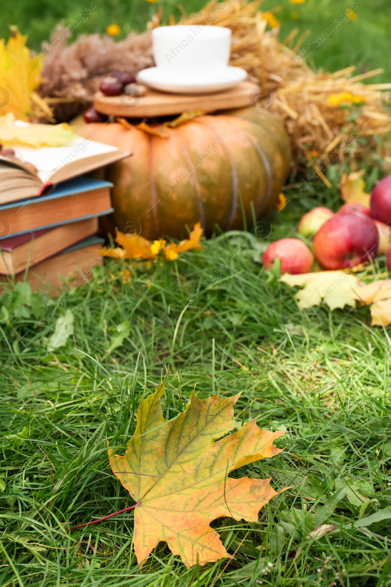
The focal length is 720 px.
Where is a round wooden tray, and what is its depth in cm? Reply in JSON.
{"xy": [175, 101], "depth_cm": 95.3}
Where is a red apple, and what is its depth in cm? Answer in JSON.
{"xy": [346, 241], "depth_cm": 89.8}
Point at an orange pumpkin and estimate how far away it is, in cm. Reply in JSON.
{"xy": [196, 172], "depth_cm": 94.0}
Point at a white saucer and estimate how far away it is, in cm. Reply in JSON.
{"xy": [191, 81], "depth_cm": 95.7}
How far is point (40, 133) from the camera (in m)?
0.914
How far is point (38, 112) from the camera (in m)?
1.036
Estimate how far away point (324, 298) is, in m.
0.846
